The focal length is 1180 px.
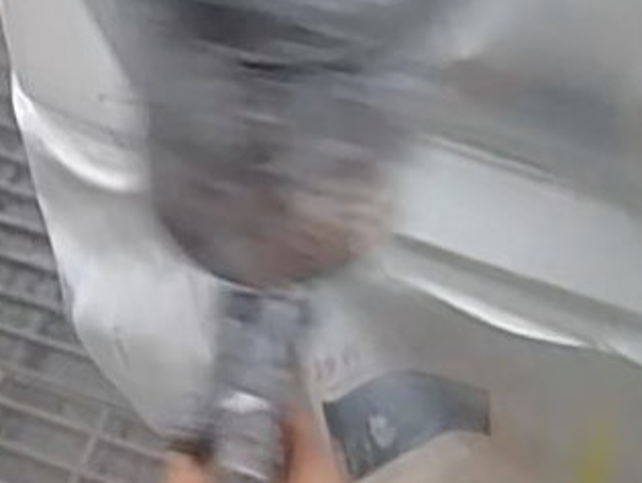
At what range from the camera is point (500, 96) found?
0.437m

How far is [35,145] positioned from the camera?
84.7cm

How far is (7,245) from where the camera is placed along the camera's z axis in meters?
1.293

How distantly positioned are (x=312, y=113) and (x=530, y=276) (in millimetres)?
234

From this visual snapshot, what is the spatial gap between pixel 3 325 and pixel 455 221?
0.839 metres

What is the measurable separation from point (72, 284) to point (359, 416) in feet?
0.961

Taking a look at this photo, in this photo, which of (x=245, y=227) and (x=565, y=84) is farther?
(x=565, y=84)

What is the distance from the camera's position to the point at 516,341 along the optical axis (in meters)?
0.534

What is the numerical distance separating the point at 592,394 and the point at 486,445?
123mm

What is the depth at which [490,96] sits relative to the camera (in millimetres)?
439

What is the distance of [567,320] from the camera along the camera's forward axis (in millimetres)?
510

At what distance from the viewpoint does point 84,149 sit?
0.758 metres

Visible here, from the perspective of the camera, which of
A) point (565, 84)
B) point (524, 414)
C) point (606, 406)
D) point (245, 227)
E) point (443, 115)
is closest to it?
point (245, 227)

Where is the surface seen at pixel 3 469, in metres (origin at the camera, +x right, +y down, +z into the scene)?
(-0.306, 0.220, 1.177)

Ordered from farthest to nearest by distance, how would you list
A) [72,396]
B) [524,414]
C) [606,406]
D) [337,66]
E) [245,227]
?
[72,396]
[524,414]
[606,406]
[245,227]
[337,66]

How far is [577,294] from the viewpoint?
1.642 ft

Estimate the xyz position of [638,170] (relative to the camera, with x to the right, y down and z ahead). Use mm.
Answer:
(121, -27, 443)

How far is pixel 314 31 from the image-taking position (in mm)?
270

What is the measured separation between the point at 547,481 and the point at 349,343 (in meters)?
0.145

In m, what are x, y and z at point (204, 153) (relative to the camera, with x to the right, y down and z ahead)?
(-0.031, -0.023, 0.313)

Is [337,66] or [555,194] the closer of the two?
[337,66]

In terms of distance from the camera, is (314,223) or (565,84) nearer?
(314,223)

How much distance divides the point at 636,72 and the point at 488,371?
228 mm
